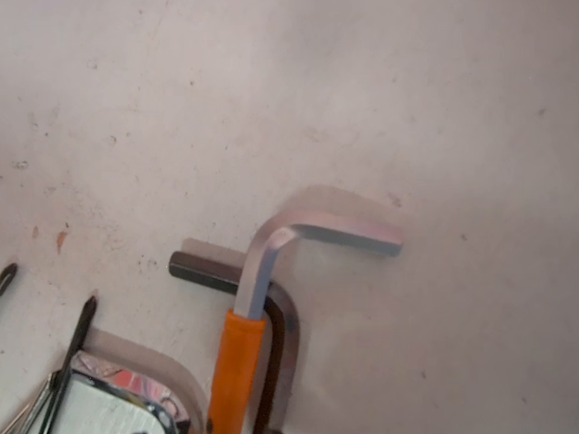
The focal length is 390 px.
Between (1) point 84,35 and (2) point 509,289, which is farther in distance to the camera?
(1) point 84,35

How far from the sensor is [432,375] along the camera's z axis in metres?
0.12

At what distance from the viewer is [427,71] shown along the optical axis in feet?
0.41

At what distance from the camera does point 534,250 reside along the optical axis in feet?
0.39

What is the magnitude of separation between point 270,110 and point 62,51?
8.7cm

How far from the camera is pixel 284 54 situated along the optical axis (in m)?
0.13

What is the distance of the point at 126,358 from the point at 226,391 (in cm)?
4.4

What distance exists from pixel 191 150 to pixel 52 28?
0.254 ft

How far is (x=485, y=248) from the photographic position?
0.12m

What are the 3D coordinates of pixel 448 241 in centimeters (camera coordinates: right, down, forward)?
(4.2, 0.7, 12.1)

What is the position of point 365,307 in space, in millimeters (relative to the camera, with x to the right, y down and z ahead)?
(20, 25, 122)

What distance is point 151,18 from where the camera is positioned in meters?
0.14

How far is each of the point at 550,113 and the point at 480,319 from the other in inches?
2.10

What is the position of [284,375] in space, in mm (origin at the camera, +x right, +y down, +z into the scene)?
(-3, 45, 122)

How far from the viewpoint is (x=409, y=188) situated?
4.85 inches

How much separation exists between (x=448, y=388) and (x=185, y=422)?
0.251ft

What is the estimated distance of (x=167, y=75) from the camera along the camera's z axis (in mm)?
134

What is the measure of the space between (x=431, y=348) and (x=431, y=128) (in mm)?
58

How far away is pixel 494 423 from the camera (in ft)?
0.38
